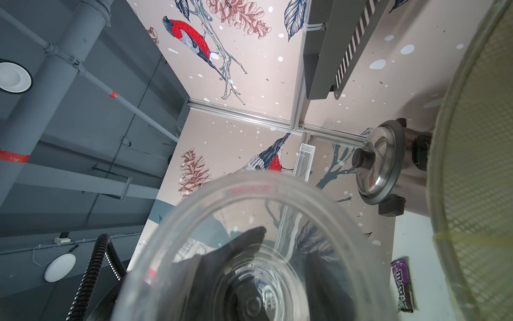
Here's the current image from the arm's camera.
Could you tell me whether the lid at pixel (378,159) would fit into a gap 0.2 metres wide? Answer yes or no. Yes
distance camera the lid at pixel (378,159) 426 millimetres
